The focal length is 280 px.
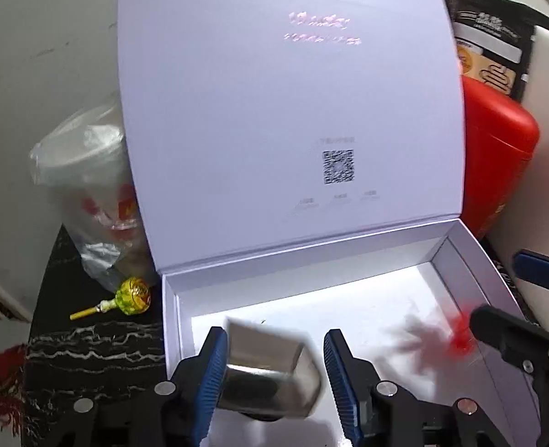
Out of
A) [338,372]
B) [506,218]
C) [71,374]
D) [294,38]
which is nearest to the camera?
[338,372]

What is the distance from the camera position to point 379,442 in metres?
0.056

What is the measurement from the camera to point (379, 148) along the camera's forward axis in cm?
15.9

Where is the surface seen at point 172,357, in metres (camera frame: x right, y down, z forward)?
(-0.053, 0.067, 0.124)

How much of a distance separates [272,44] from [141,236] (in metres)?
0.143

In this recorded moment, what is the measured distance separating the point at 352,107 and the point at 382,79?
30 millimetres

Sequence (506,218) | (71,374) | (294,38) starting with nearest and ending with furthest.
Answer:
(294,38) < (71,374) < (506,218)

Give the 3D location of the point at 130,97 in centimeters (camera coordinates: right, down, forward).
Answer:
(-7.4, -6.8, 12.3)

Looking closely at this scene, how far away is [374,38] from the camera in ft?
0.453

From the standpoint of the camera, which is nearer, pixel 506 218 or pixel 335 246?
pixel 335 246

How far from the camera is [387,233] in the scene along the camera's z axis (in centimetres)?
17.9

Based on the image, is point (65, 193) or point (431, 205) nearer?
point (65, 193)

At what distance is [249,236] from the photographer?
0.158 metres

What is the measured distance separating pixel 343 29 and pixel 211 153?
0.353ft

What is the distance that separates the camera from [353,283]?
8.32 inches

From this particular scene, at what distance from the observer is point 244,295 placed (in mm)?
186

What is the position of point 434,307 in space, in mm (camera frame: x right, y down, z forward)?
(132, 65, 195)

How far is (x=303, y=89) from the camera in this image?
0.140m

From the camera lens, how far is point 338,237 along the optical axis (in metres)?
0.173

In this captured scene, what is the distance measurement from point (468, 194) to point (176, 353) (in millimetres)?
244

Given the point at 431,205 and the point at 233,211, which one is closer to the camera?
the point at 233,211

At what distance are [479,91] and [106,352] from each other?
351 millimetres

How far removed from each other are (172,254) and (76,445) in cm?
11.7
